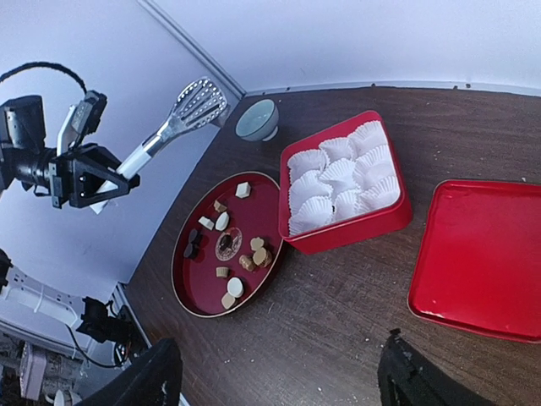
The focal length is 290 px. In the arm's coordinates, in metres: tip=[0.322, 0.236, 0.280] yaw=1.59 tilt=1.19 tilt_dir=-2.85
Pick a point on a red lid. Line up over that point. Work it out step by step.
Red lid: at (476, 283)
Spot straight below the gripper: (411, 370)
Offset right in the picture ≈ 0.097 m
Offset up in the picture ≈ 0.075 m
Picture right, in the arm's axes = (cos(yaw), sin(yaw)) = (cos(1.59), sin(1.59)) = (-0.019, 1.000)
Picture up, in the arm's axes = (-sin(yaw), cos(yaw)) = (-1.000, -0.019)
Move = offset right × picture right + offset up × picture up = 0.097 × (-0.019, 1.000) + 0.075 × (-1.000, -0.019) = (-0.077, 0.096) m
New position = tip + move = (0.322, 0.236) + (-0.077, 0.096) = (0.245, 0.332) m
Length of the move = √((-0.077)² + 0.096²) = 0.123 m
Lined up before the move (within 0.02 m)? 0.123 ≥ 0.02, so no
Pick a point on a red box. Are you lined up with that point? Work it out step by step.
Red box: at (393, 217)
Spot straight below the gripper: (411, 370)
Offset right in the picture ≈ 0.024 m, after correcting for the viewing angle (in raw pixels, the point is left of the landing spot)
Offset up in the picture ≈ 0.181 m
Picture right, in the arm's axes = (cos(yaw), sin(yaw)) = (cos(1.59), sin(1.59)) = (-0.019, 1.000)
Picture up, in the arm's axes = (-sin(yaw), cos(yaw)) = (-1.000, -0.019)
Move = offset right × picture right + offset up × picture up = 0.024 × (-0.019, 1.000) + 0.181 × (-1.000, -0.019) = (-0.181, 0.021) m
New position = tip + move = (0.322, 0.236) + (-0.181, 0.021) = (0.141, 0.257) m
Length of the move = √((-0.181)² + 0.021²) = 0.182 m
Lined up (within 0.02 m)? 0.182 ≥ 0.02, so no
